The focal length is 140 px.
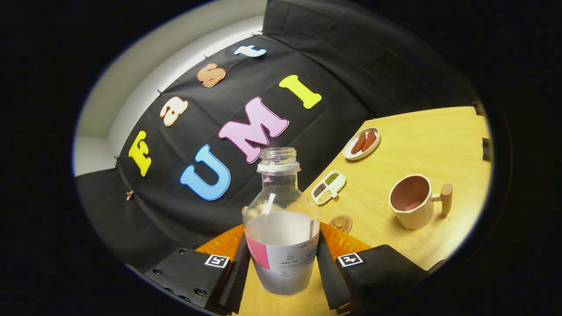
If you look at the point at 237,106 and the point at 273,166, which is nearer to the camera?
the point at 273,166

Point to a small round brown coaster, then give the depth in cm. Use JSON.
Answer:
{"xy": [341, 223], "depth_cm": 36.4}

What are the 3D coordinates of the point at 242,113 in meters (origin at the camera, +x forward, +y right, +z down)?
(0.755, -0.245, -0.333)

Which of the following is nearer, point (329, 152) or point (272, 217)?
point (272, 217)

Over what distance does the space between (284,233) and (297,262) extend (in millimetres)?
35

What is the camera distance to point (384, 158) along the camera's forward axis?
455mm

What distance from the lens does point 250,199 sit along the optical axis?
0.764 meters

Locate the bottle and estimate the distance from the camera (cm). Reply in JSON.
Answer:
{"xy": [282, 228], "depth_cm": 9.1}

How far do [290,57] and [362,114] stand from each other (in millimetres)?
748

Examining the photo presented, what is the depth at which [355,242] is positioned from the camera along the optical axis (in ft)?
0.296

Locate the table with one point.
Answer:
(438, 141)

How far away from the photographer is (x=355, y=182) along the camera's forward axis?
48.1 cm

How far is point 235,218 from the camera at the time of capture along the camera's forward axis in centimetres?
74.7

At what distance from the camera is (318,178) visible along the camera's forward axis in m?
0.739

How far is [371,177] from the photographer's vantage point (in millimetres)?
433

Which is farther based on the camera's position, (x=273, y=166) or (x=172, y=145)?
(x=172, y=145)

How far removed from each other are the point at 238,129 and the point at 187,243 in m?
0.970

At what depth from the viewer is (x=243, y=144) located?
757 millimetres

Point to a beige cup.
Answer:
[412,202]

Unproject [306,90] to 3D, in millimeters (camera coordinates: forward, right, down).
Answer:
(820, 137, -550)
